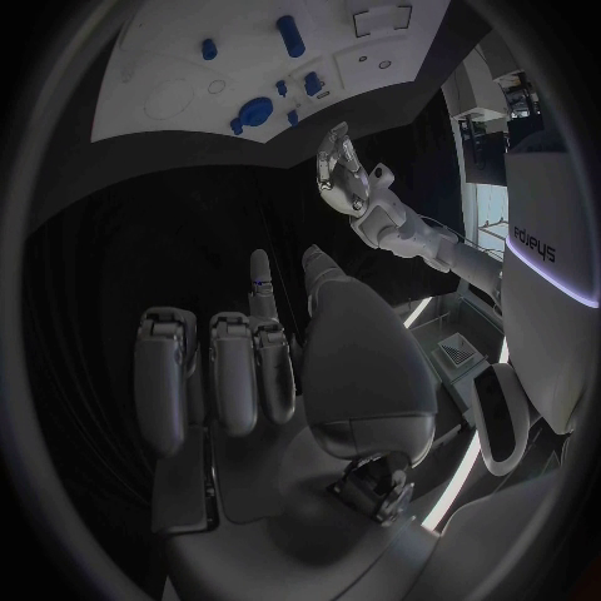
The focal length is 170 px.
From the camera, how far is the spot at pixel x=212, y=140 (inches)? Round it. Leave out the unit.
10
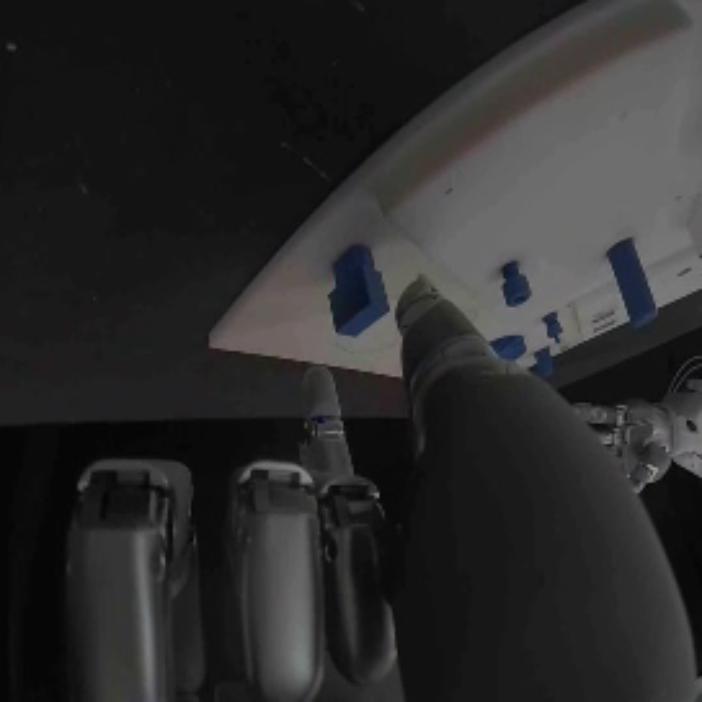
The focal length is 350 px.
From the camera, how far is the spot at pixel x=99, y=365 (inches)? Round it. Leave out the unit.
7
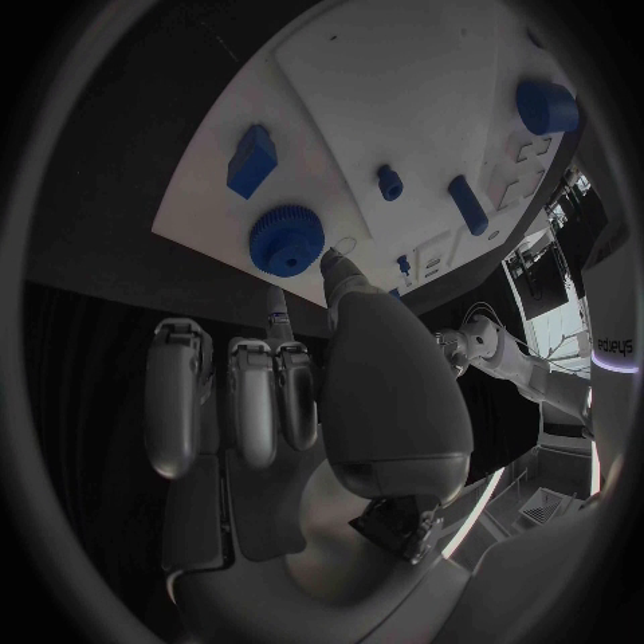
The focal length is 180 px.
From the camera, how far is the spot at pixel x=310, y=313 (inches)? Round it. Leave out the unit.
12
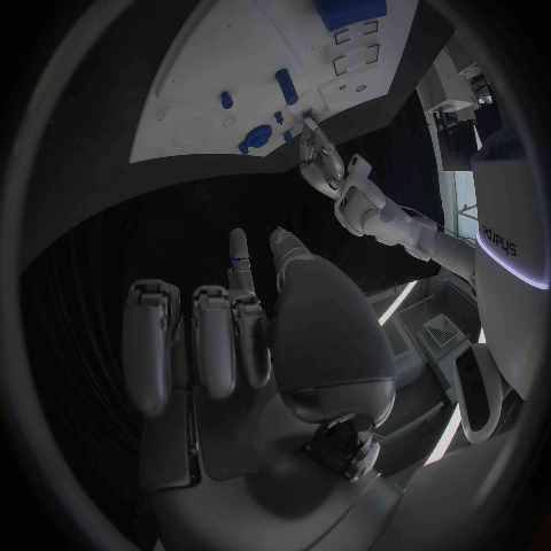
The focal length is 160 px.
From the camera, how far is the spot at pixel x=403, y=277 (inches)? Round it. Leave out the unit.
44
